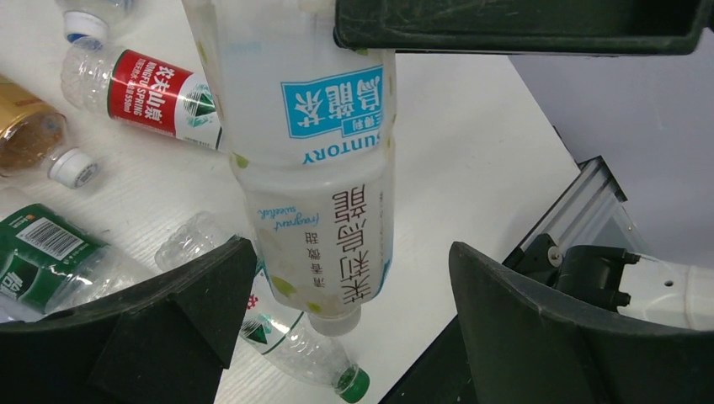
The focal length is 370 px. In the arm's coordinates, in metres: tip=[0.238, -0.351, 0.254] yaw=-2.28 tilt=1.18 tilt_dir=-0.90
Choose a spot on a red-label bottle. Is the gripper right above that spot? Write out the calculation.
Red-label bottle: at (160, 84)
Where the gripper would land: (350, 246)
Offset right in the image ~ -0.103 m
Offset up in the image ~ 0.150 m
Image right, in the arm's axes = (cos(yaw), sin(yaw)) = (cos(-2.28), sin(-2.28)) = (-0.651, -0.759)
Image up, in the arm's axes = (-sin(yaw), cos(yaw)) = (0.759, -0.651)
Move = offset right * image right + offset up * image up = -0.103 * (-0.651, -0.759) + 0.150 * (0.759, -0.651) = (0.181, -0.019) m
New position = tip + move = (0.238, -0.351) + (0.181, -0.019) = (0.419, -0.370) m
Length of the move = sqrt(0.181**2 + (-0.019)**2) = 0.182 m
Lined up (within 0.02 m)? 0.182 >= 0.02, so no
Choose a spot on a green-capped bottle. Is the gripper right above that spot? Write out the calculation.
Green-capped bottle: at (311, 353)
Where the gripper would land: (350, 246)
Offset right in the image ~ 0.042 m (measured parallel to the ground, though from here the point appears left of the landing spot)
Offset up in the image ~ -0.069 m
Image right, in the arm's axes = (cos(yaw), sin(yaw)) = (cos(-2.28), sin(-2.28)) = (-0.651, -0.759)
Image up, in the arm's axes = (-sin(yaw), cos(yaw)) = (0.759, -0.651)
Move = offset right * image right + offset up * image up = 0.042 * (-0.651, -0.759) + (-0.069) * (0.759, -0.651) = (-0.080, 0.013) m
New position = tip + move = (0.238, -0.351) + (-0.080, 0.013) = (0.158, -0.338) m
Length of the move = sqrt((-0.080)**2 + 0.013**2) = 0.081 m
Lined up (within 0.02 m)? 0.081 >= 0.02, so no
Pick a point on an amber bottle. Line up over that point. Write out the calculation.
Amber bottle: at (25, 135)
Where the gripper would land: (350, 246)
Offset right in the image ~ -0.186 m
Offset up in the image ~ 0.094 m
Image right, in the arm's axes = (cos(yaw), sin(yaw)) = (cos(-2.28), sin(-2.28)) = (-0.651, -0.759)
Image up, in the arm's axes = (-sin(yaw), cos(yaw)) = (0.759, -0.651)
Move = offset right * image right + offset up * image up = -0.186 * (-0.651, -0.759) + 0.094 * (0.759, -0.651) = (0.192, 0.080) m
New position = tip + move = (0.238, -0.351) + (0.192, 0.080) = (0.430, -0.271) m
Length of the move = sqrt(0.192**2 + 0.080**2) = 0.208 m
Lined up before moving (within 0.02 m)? 0.208 >= 0.02, so no
